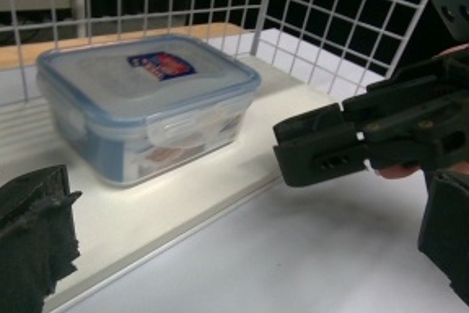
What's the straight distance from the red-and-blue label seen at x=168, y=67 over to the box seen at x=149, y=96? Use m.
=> Estimated: 0.041 m.
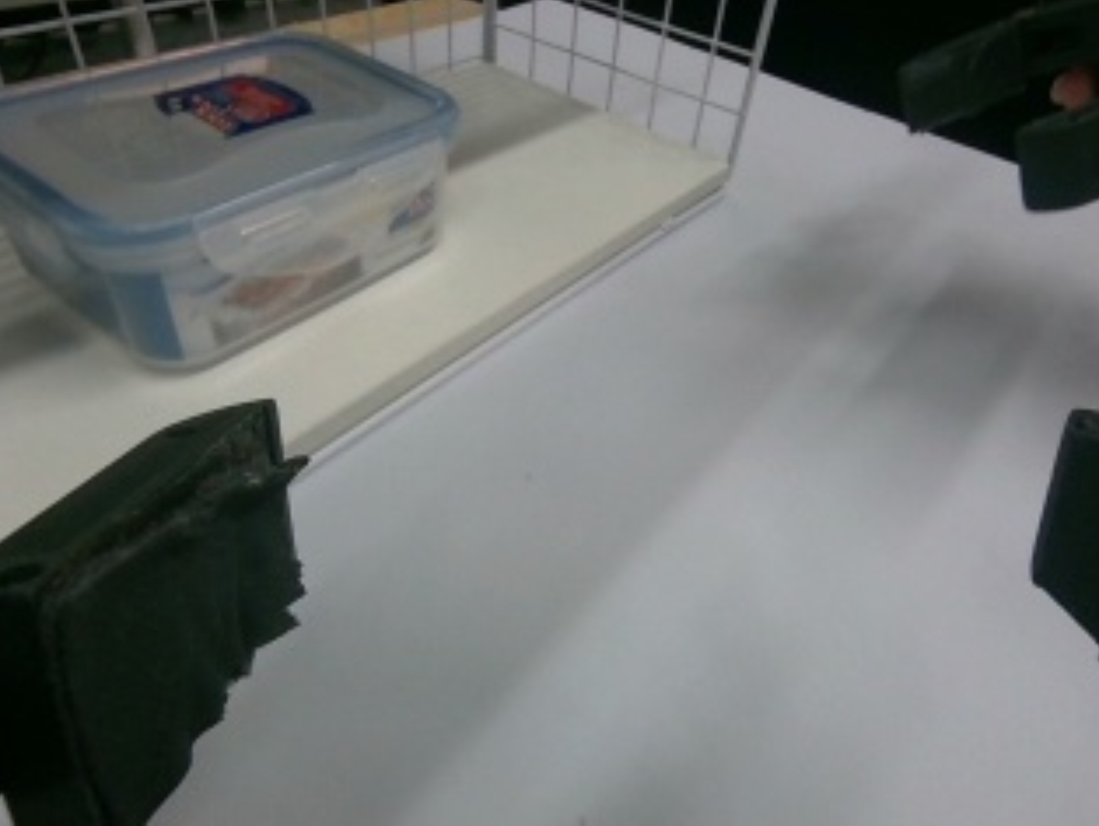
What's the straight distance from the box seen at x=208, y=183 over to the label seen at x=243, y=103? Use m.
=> Estimated: 0.046 m.
